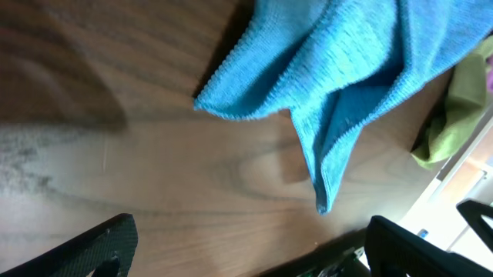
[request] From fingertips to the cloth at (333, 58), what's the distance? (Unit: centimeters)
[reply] roughly 10.0 centimetres
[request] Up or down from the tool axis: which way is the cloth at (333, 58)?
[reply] up
